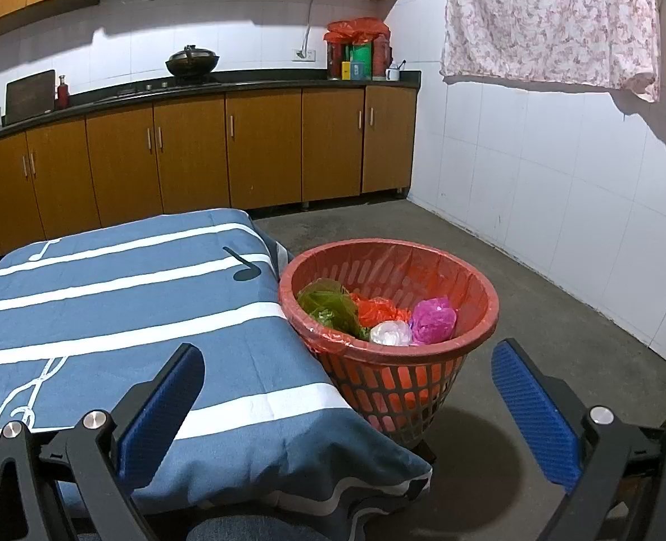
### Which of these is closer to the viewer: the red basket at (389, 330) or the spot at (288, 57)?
The red basket at (389, 330)

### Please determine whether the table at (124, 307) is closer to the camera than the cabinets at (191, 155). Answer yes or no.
Yes

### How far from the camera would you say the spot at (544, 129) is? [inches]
46.4 inches

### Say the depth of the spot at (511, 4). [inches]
41.6 inches

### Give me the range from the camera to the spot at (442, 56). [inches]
62.2 inches

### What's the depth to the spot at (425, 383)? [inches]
14.3 inches

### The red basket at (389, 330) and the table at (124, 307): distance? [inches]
14.1 inches

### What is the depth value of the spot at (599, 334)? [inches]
39.5 inches

